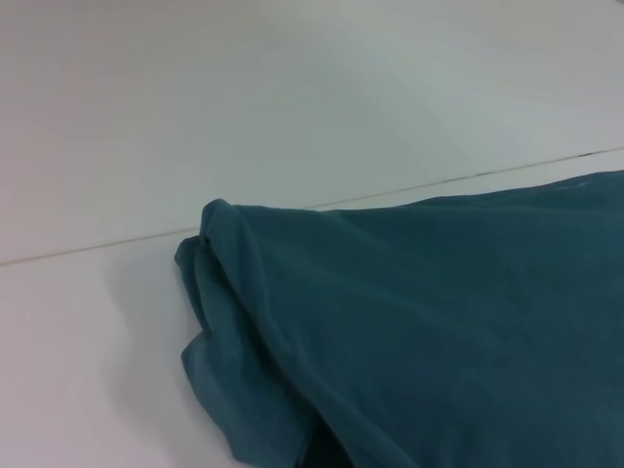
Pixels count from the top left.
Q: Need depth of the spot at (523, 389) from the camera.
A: 10.9 inches.
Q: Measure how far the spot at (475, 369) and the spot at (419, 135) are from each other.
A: 9.8 inches.
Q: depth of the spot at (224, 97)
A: 19.5 inches.
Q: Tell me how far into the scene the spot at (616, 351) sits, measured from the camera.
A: 12.1 inches.
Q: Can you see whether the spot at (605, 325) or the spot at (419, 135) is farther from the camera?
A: The spot at (419, 135).
